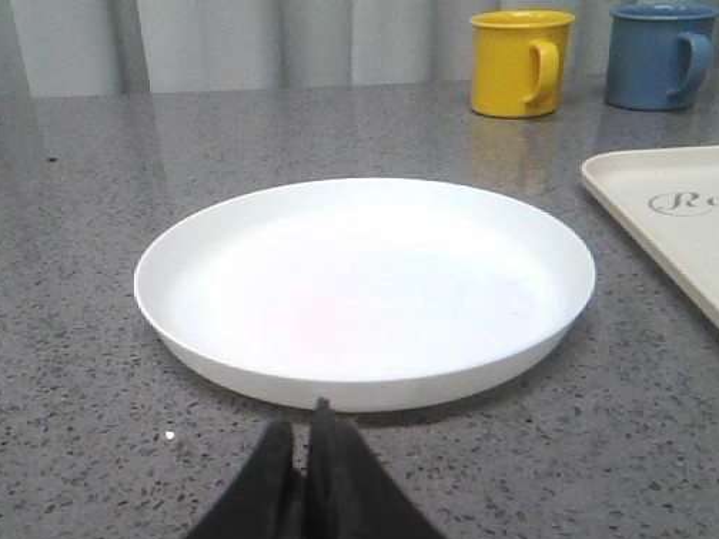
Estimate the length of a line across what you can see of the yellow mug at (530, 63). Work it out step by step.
Physical size ~ 6.8 cm
Opposite edges: (474, 63), (562, 63)
Apparent size = 562 - 474 = 88 px
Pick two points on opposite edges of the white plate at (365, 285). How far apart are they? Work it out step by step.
Physical size ~ 16.9 cm
Opposite edges: (134, 295), (592, 295)
Apparent size = 592 - 134 = 458 px
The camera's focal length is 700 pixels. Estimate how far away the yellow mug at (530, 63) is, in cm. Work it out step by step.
Depth = focal length * physical size / apparent size = 700 * 6.8 / 88 = 54.1 cm
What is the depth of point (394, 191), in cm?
37.0
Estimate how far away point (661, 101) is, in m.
0.54
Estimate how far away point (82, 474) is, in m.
0.21
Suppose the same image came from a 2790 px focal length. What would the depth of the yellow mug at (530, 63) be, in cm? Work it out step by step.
Depth = focal length * physical size / apparent size = 2790 * 6.8 / 88 = 215.6 cm
